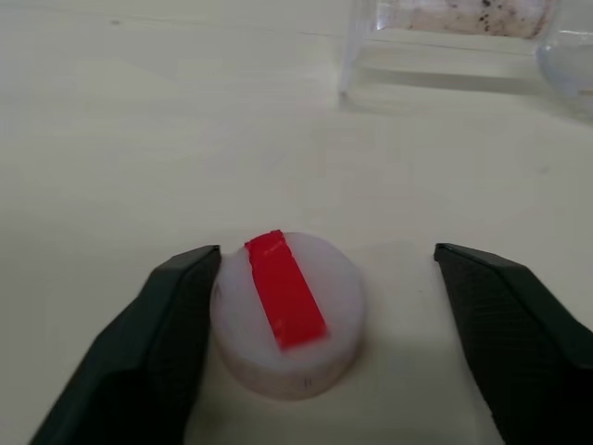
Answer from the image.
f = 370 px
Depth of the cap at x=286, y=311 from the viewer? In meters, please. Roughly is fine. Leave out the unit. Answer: 0.09
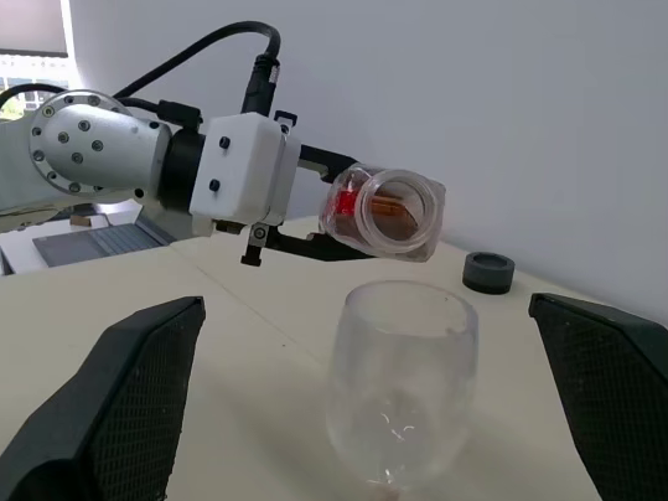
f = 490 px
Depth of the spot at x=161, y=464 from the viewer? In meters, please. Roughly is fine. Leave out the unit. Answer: 0.08
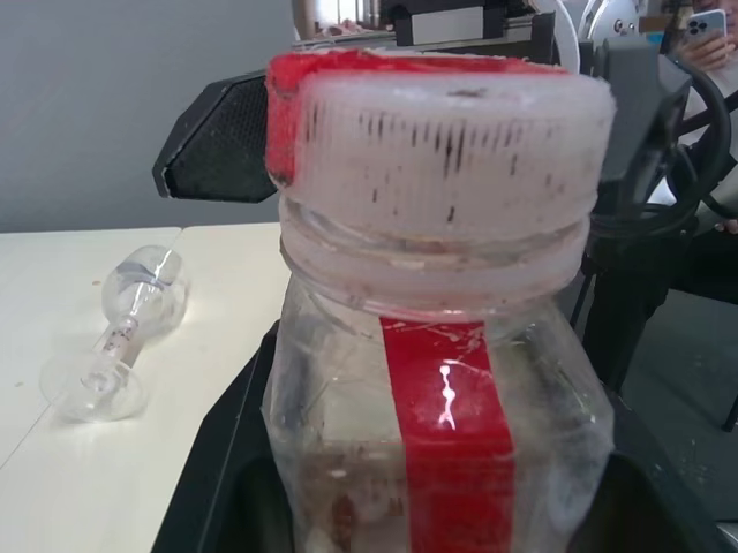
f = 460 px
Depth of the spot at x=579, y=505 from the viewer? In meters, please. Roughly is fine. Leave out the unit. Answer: 0.06
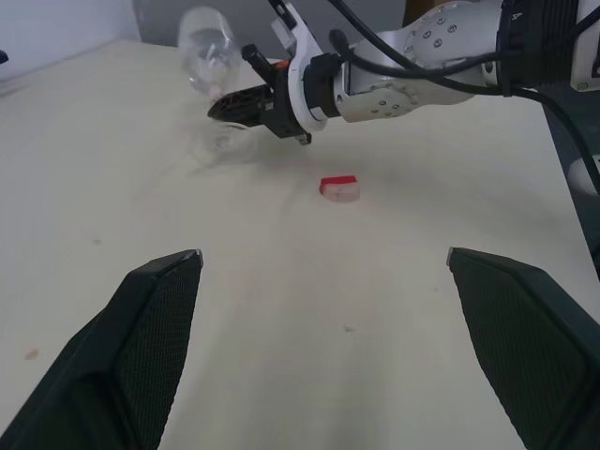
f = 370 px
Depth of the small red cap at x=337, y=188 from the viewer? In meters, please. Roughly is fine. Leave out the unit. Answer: 0.34
